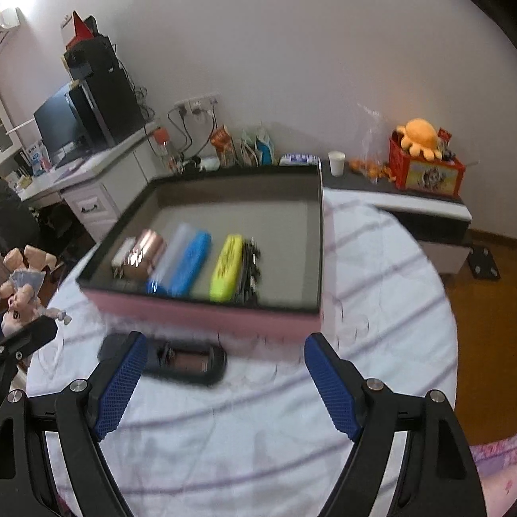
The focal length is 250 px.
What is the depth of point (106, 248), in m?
0.32
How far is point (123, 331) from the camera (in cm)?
26.8
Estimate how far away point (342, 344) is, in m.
0.20
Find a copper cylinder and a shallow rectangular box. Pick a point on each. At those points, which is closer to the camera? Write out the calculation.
Copper cylinder: pixel (148, 248), depth ≈ 29.2 cm
Shallow rectangular box: pixel (274, 205), depth ≈ 34.8 cm
Comparison: 29.2 < 34.8
Closer to the camera: copper cylinder
